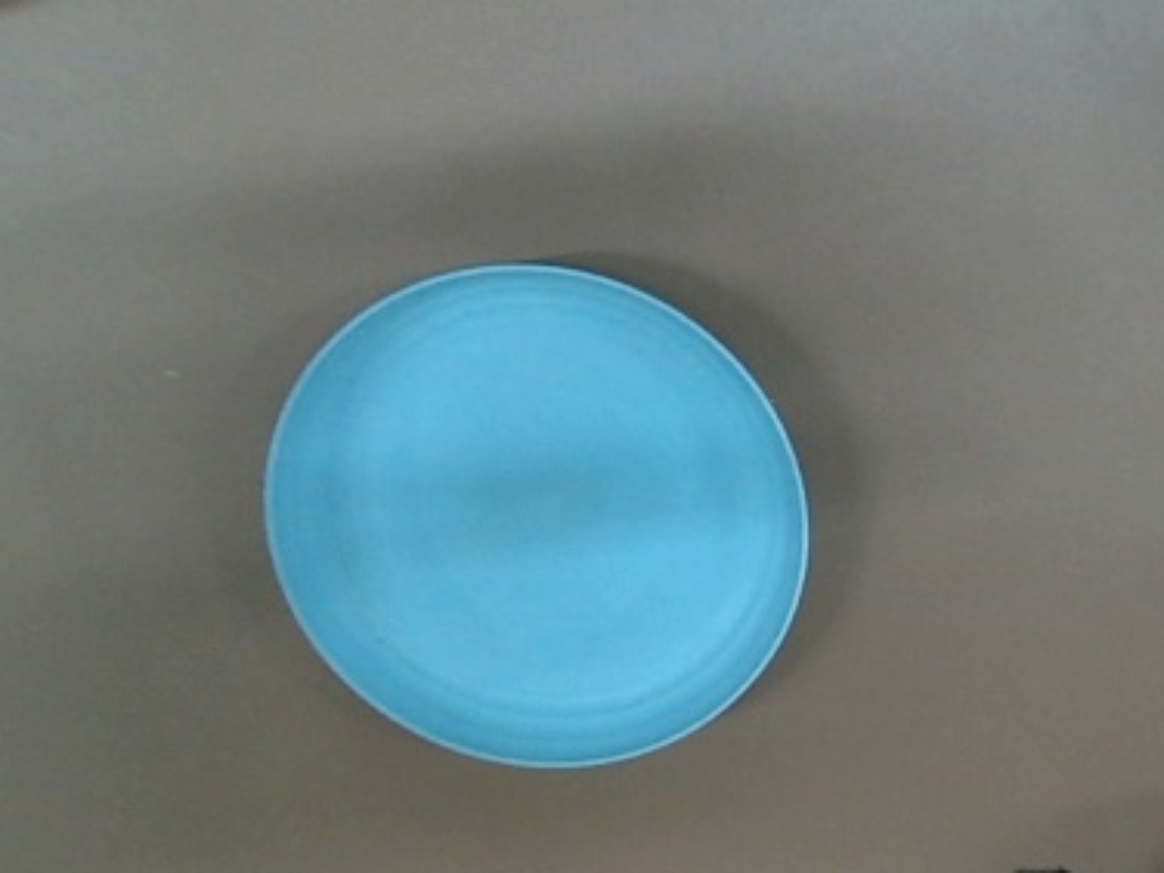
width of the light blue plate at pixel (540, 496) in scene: 0.199 m.
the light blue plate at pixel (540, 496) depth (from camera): 0.453 m.
